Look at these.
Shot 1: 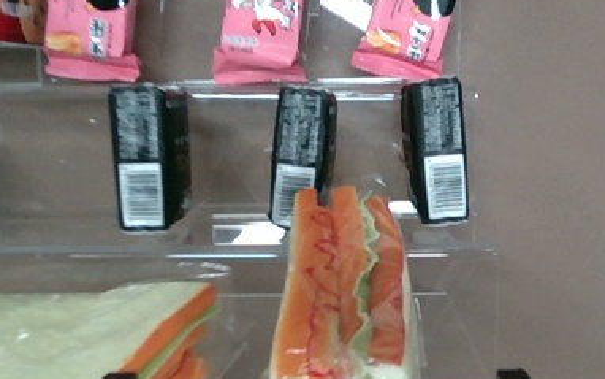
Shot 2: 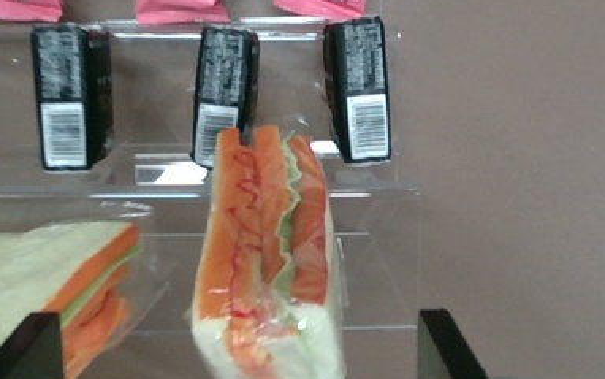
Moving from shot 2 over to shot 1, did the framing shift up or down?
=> up
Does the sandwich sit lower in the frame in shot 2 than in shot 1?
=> no
